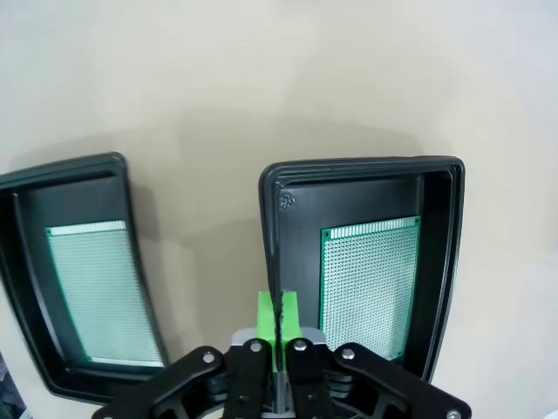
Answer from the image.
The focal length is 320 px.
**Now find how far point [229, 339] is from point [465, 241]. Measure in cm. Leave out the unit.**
19.7

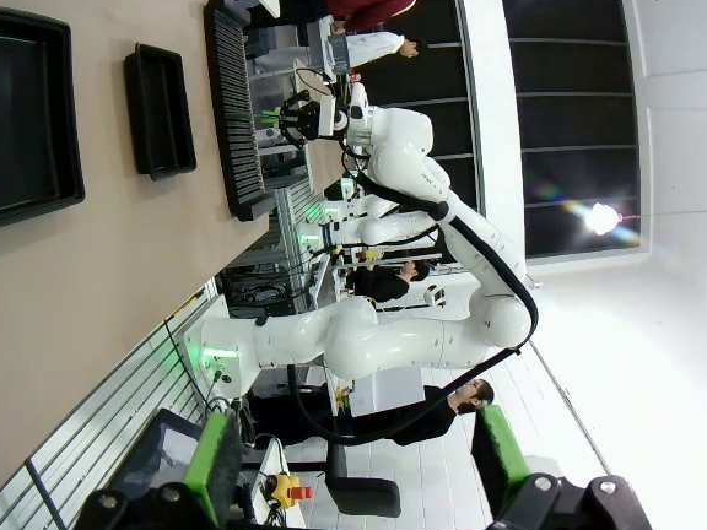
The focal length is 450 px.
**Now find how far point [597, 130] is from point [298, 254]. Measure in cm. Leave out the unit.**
447.7

